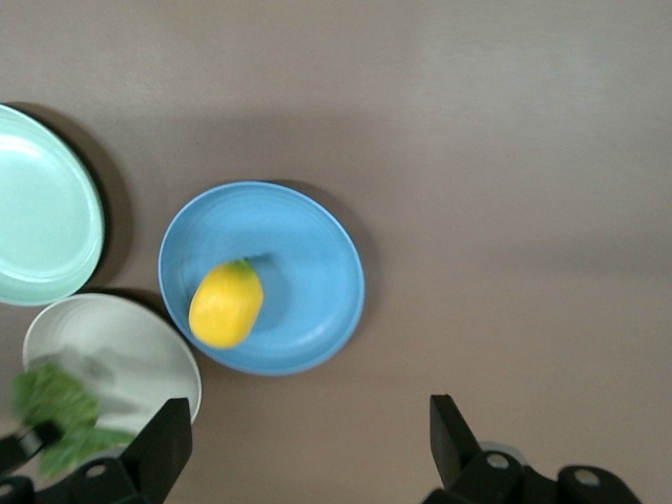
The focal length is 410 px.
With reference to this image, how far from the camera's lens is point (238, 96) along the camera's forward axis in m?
0.361

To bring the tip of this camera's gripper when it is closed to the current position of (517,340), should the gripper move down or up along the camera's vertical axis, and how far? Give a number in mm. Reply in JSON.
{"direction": "down", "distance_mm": 30}

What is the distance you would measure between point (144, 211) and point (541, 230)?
38.5 cm

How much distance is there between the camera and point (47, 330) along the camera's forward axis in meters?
0.433

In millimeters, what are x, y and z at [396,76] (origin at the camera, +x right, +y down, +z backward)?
(49, -151, -344)

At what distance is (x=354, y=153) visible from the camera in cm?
36.9

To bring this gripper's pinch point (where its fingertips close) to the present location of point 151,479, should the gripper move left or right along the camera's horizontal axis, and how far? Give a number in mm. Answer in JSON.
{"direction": "left", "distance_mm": 44}

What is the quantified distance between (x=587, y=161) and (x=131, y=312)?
46.5 centimetres

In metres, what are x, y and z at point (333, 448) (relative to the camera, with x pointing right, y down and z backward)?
(-0.006, 0.234, -0.484)

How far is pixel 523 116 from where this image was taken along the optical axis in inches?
13.57

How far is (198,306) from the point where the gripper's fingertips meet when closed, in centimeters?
22.4

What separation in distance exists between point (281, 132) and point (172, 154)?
0.108 m

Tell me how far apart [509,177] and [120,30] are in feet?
1.205

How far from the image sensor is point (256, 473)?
0.506 meters

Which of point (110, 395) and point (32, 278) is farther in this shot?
point (110, 395)

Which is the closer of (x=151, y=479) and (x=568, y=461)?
(x=151, y=479)

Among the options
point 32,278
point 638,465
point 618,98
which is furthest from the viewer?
point 638,465

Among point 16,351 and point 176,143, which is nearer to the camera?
point 176,143

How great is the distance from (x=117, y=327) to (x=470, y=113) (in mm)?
417

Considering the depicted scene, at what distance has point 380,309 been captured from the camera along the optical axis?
418mm

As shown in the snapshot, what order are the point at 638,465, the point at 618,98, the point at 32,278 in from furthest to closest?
the point at 638,465 → the point at 32,278 → the point at 618,98

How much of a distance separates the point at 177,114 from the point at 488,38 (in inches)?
10.92

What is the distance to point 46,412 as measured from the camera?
431 millimetres

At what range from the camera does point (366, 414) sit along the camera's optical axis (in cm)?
46.3

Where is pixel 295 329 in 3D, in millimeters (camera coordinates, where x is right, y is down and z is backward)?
(-44, 78, -419)

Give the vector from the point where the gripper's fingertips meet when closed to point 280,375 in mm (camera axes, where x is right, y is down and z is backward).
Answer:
(-54, 77, -293)

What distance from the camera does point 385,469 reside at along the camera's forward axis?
488 mm
